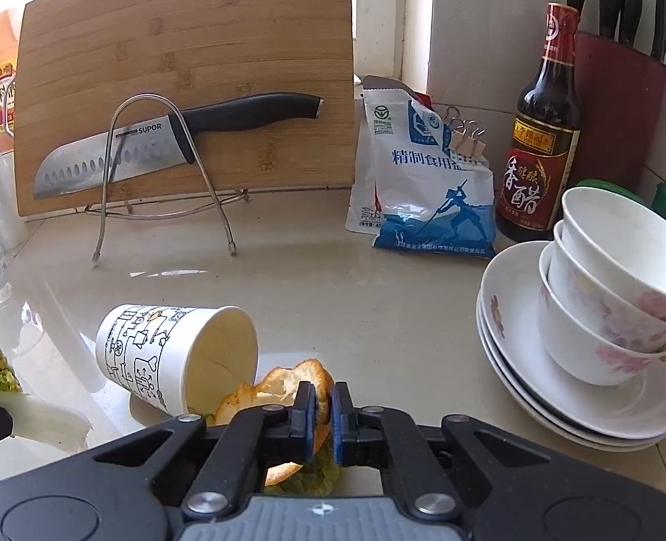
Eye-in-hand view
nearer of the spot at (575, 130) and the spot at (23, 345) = the spot at (23, 345)
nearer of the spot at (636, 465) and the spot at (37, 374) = the spot at (636, 465)
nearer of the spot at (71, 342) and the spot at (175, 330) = the spot at (175, 330)
